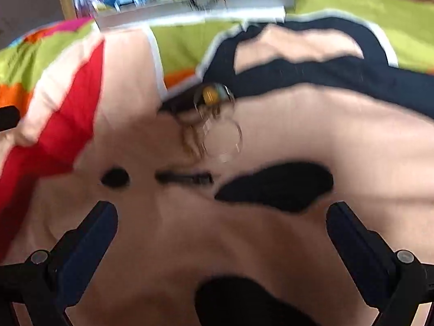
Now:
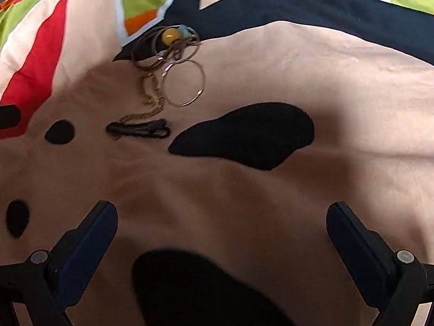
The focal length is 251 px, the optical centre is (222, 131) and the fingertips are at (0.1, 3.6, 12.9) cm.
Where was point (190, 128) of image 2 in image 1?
[231, 180]
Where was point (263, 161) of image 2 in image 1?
[292, 205]
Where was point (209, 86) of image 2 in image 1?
[245, 143]
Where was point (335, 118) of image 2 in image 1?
[350, 170]
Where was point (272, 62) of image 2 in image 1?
[299, 122]
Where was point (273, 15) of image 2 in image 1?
[298, 77]
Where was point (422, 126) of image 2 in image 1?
[419, 173]
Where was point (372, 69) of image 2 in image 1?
[380, 129]
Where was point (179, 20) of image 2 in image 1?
[215, 80]
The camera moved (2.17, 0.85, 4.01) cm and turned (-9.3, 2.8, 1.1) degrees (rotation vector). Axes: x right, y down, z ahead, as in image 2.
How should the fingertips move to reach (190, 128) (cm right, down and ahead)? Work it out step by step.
Match in image 1: (231, 180)
Lens distortion: small
Without the rotation = (231, 180) rotated by (9.3, -2.8, -1.1) degrees = (219, 139)
Disparity in x = 219 - 190 = 29 px
Pixels from centre = 219 - 222 = -3 px
Depth = (focal length * move right - pixels from centre * move ahead) / disparity = (251 * 2.17 - (-3) * 4.01) / 29 = (544.67 - (-12.03)) / 29 = 556.7 / 29 = 19.2 cm
Right of the camera = (x - centre x) * depth / focal length = (190 - 222) * 19.2 / 251 = -2.4 cm
Down from the camera = (y - centre y) * depth / focal length = (128 - 131) * 19.2 / 251 = -0.2 cm
From the fingertips = (right, down, depth) - fingertips = (-2.4, -0.2, 19.2) - (0.1, 3.6, 12.9) = (-2.5, -3.8, 6.3) cm
Would closing now pinch that exact spot? no
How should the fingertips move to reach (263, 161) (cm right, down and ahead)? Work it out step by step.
Match in image 1: (292, 205)
Lens distortion: too large to triangulate
Depth by eye ≈ 16.0 cm
Right of the camera = (x - centre x) * depth / focal length = (263 - 222) * 16.0 / 251 = 2.6 cm
Down from the camera = (y - centre y) * depth / focal length = (161 - 131) * 16.0 / 251 = 1.9 cm
From the fingertips = (right, down, depth) - fingertips = (2.6, 1.9, 16.0) - (0.1, 3.6, 12.9) = (2.5, -1.7, 3.1) cm
Would closing now pinch that exact spot? no
